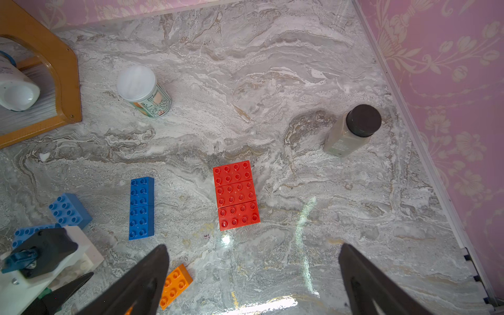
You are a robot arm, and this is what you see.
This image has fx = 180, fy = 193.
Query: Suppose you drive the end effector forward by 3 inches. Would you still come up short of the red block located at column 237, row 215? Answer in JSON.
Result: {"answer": true}
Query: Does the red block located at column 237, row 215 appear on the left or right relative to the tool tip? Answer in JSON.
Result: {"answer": "left"}
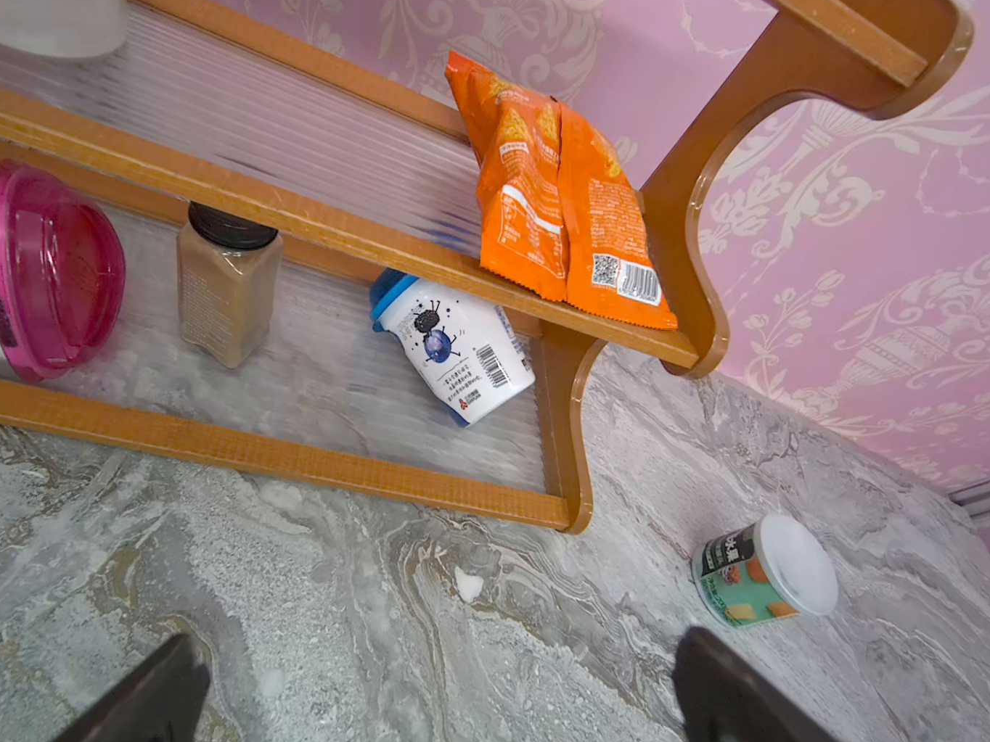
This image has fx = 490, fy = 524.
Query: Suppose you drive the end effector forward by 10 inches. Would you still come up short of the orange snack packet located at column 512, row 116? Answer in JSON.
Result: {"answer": false}
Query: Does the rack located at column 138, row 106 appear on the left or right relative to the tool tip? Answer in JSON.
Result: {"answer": "left"}
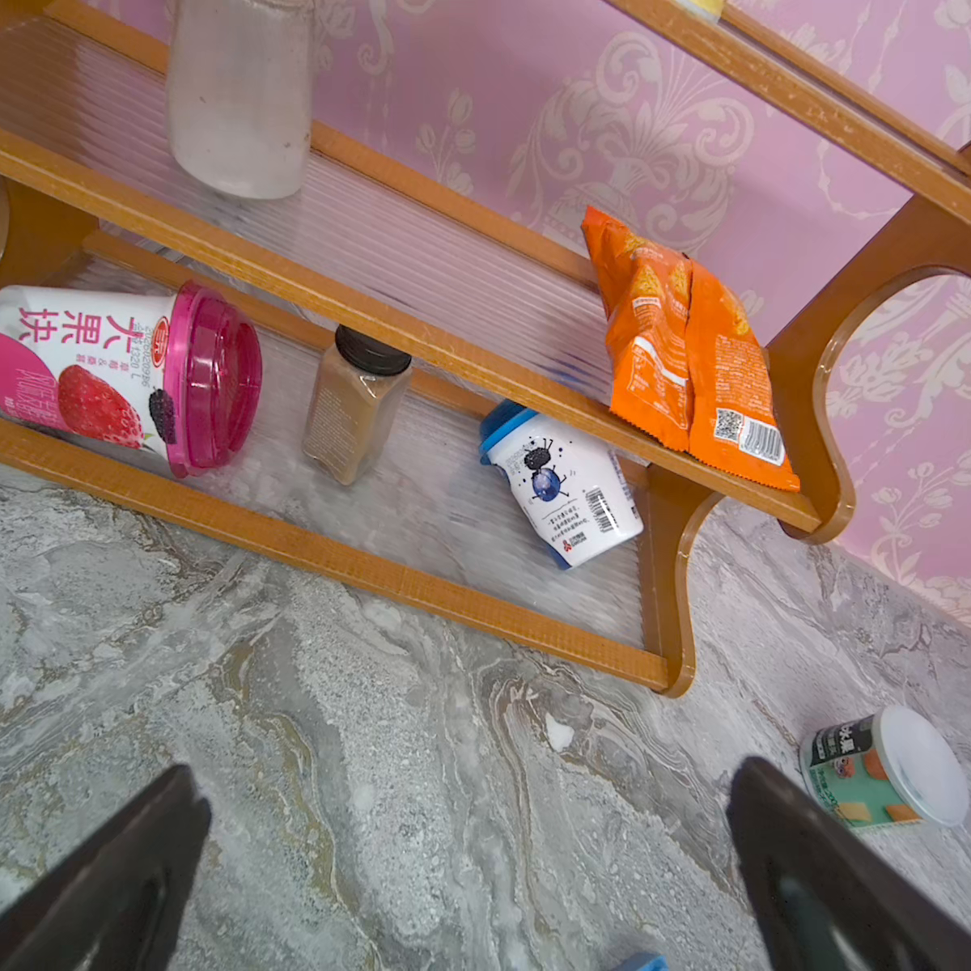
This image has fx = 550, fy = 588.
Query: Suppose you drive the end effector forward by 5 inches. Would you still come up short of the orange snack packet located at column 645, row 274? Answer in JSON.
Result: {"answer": true}
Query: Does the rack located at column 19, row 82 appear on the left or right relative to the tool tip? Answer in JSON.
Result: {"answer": "left"}
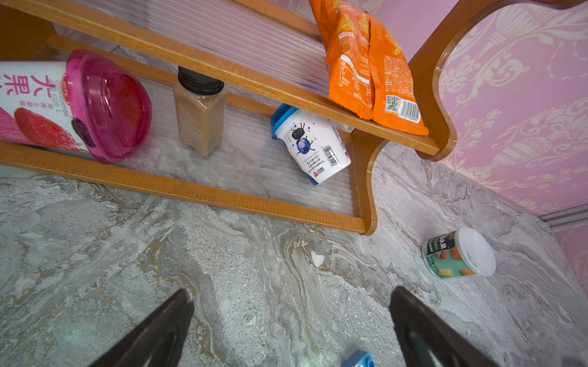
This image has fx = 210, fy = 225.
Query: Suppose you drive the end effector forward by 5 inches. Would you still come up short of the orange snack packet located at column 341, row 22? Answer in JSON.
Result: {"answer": true}
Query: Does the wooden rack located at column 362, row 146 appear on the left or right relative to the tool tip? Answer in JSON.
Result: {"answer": "right"}
